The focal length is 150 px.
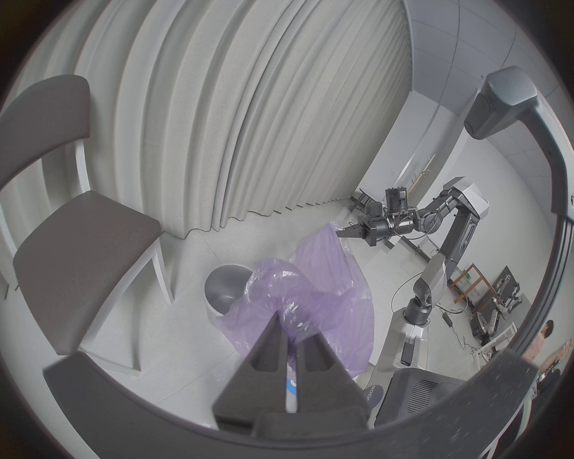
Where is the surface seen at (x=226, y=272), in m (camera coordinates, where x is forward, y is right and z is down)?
(0.594, -0.245, 0.173)

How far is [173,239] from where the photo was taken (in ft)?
2.64

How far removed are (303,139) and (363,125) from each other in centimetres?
115.3

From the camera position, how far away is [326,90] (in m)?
0.82

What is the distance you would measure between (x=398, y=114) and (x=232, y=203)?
367.2cm

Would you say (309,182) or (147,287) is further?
(309,182)

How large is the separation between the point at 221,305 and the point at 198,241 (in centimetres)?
44.1

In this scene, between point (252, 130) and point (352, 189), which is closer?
point (252, 130)

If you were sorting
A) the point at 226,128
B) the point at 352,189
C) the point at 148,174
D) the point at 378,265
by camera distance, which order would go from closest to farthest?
the point at 148,174 → the point at 226,128 → the point at 378,265 → the point at 352,189

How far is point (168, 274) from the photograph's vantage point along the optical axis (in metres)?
0.65

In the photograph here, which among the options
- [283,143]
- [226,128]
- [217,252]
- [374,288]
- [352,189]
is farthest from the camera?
[352,189]

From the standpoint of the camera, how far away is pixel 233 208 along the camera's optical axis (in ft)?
3.62

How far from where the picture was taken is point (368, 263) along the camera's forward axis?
1522 millimetres

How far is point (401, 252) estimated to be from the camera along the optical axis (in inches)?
86.54

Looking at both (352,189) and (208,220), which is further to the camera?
(352,189)

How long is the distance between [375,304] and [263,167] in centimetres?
137.6

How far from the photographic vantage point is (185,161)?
571mm

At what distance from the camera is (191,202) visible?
787 millimetres

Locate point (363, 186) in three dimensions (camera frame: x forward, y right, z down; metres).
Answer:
(3.132, 1.709, -0.949)

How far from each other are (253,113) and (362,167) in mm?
2581

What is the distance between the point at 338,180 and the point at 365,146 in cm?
73.1

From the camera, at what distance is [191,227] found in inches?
35.12

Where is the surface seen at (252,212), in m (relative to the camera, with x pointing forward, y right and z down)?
(1.362, -0.306, -0.152)
